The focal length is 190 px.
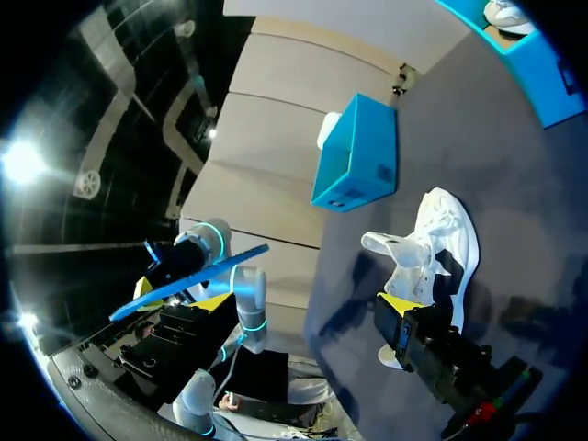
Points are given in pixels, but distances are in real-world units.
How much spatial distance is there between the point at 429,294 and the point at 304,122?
204.8cm

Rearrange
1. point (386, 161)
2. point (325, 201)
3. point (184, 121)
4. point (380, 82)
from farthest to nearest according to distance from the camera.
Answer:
point (184, 121), point (380, 82), point (325, 201), point (386, 161)

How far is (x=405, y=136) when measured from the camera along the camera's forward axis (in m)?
0.444

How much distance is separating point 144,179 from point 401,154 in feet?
16.896

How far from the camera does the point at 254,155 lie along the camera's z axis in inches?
74.46

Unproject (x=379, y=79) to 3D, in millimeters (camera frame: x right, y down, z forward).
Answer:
(865, -1727, 1671)

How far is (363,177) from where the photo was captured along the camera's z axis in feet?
1.463

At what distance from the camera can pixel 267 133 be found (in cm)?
184.1

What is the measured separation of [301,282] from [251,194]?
0.995 metres

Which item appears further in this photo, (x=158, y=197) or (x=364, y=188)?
(x=158, y=197)

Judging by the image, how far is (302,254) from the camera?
1.771 meters

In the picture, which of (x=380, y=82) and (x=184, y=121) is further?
(x=184, y=121)

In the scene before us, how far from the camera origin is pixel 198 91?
12.318 feet

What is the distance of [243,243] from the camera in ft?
5.485

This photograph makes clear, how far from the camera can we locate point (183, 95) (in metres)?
3.390

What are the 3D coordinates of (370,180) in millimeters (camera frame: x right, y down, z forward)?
(159, -113, 452)

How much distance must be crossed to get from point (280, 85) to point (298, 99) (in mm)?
257

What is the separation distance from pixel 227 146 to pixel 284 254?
50.70 inches

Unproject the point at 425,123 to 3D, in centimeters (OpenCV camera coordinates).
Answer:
(29.3, -25.2, 35.9)

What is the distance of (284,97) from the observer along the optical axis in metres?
1.739

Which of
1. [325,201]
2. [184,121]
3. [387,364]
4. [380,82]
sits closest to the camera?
[387,364]

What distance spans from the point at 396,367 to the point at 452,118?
1.506ft

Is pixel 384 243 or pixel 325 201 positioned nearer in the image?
pixel 384 243
